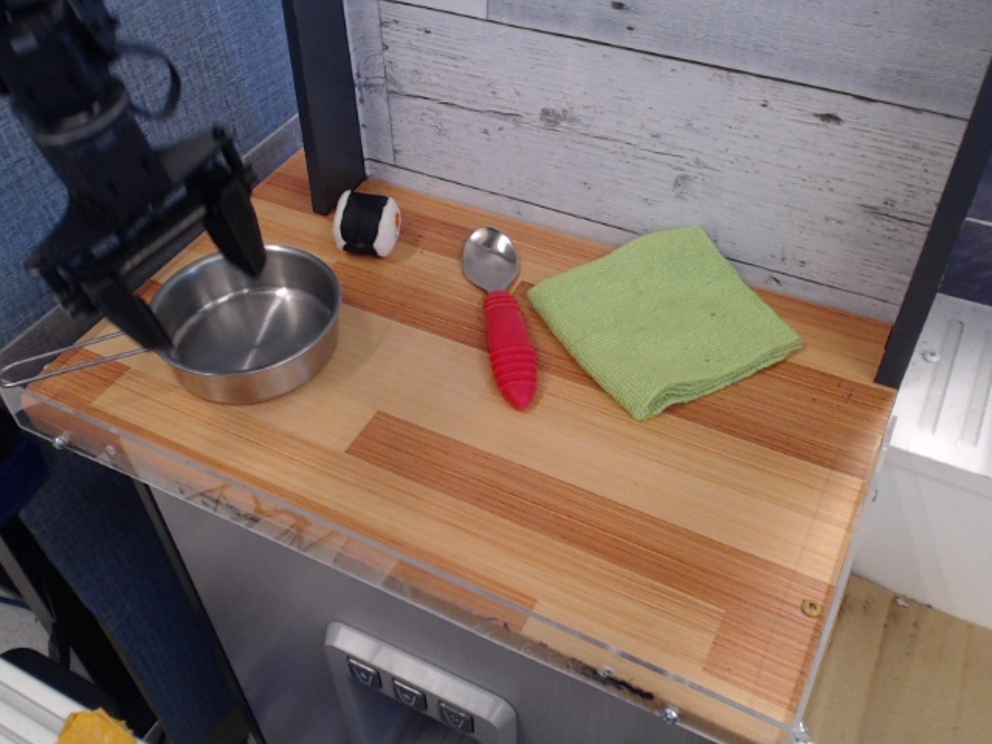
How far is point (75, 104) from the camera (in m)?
0.342
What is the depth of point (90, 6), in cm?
33.7
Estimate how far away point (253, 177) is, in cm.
42.3
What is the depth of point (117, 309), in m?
0.391
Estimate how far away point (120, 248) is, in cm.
39.7
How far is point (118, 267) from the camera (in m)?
0.393
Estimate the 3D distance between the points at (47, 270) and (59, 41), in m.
0.091
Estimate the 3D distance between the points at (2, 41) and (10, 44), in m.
0.005
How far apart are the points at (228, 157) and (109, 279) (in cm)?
7.5
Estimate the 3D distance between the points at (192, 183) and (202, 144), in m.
0.022
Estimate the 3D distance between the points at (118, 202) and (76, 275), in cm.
3.5
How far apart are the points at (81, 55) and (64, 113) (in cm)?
2.3
